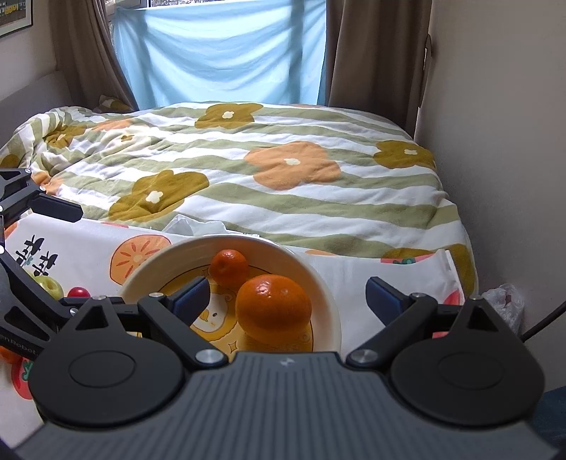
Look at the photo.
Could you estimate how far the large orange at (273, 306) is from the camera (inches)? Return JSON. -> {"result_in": 8}
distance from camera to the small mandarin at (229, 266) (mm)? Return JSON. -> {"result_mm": 240}
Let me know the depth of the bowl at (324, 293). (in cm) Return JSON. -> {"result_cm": 22}
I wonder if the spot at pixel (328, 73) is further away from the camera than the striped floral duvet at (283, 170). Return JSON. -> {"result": true}
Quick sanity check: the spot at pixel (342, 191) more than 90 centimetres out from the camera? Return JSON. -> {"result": false}
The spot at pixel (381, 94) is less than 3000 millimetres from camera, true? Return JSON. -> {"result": true}
